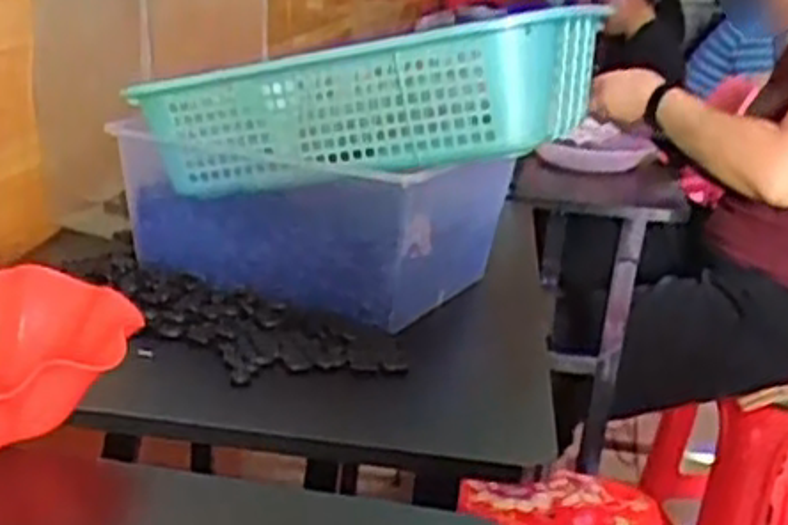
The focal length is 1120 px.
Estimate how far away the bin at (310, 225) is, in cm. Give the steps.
Edge pixels: (104, 127), (513, 170)
Actual size ≈ 36.6 cm
Size in the image = √((513 - 104)² + (170 - 127)²) = 411 px
Depth = focal length × actual size / size in the image = 1120 × 36.6 / 411 = 99.7 cm
